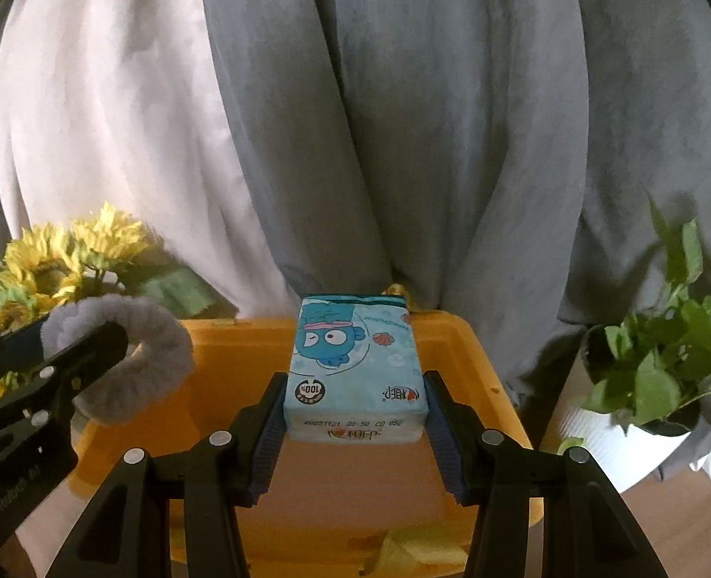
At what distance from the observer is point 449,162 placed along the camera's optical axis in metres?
0.23

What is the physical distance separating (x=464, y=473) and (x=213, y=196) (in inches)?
12.38

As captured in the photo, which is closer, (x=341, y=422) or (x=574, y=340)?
(x=341, y=422)

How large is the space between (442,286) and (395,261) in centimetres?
5.2

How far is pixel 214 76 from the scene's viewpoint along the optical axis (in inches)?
9.82

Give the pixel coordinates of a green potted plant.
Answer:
(666, 368)

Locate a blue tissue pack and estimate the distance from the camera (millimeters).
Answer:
[354, 368], 111 millimeters

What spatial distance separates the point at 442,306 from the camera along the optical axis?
294 millimetres

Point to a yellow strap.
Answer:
[421,548]

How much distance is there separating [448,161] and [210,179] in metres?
0.23

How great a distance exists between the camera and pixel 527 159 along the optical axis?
0.534ft

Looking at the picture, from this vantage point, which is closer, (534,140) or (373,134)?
(534,140)

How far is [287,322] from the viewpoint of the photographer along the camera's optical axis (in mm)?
262

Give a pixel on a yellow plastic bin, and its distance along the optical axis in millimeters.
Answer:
(476, 353), 219 millimeters

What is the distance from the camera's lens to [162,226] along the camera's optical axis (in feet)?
0.85

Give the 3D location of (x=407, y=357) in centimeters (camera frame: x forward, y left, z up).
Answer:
(11.6, -2.0, -2.6)

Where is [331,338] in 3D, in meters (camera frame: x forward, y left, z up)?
(0.123, 0.010, -0.020)

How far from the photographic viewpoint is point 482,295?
247 mm

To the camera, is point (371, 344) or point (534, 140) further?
point (534, 140)

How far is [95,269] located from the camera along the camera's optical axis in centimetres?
19.6

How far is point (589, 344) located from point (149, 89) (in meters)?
0.45
